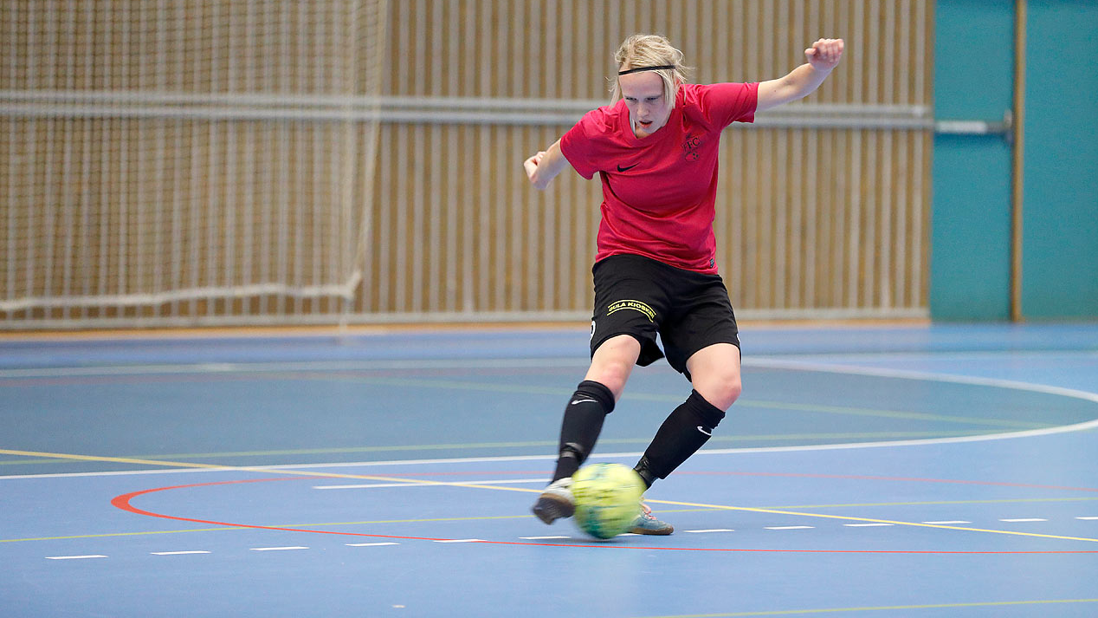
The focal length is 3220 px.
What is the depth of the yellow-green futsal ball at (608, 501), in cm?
961.6
